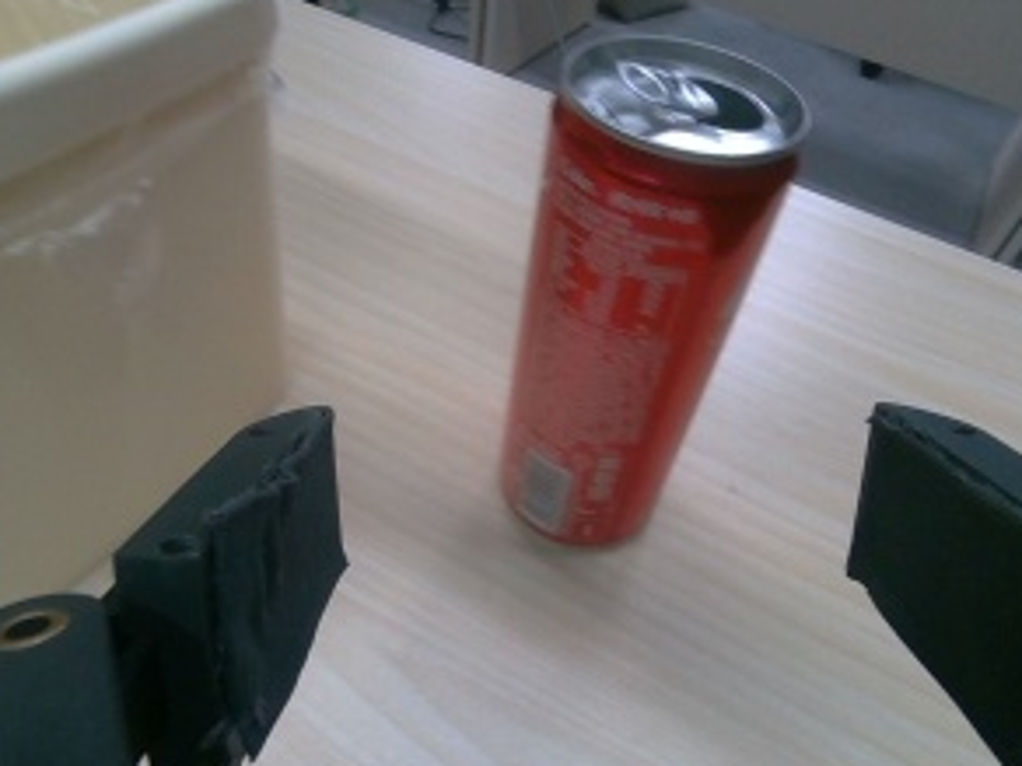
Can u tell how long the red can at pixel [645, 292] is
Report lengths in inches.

Tip to tip, the red can at pixel [645, 292] measures about 5.8 in.

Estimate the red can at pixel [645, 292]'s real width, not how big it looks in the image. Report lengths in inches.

From the image, the width of the red can at pixel [645, 292] is estimated at 2.0 in.

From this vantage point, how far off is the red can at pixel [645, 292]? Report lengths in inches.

The z-distance from the camera to the red can at pixel [645, 292] is 6.7 in.

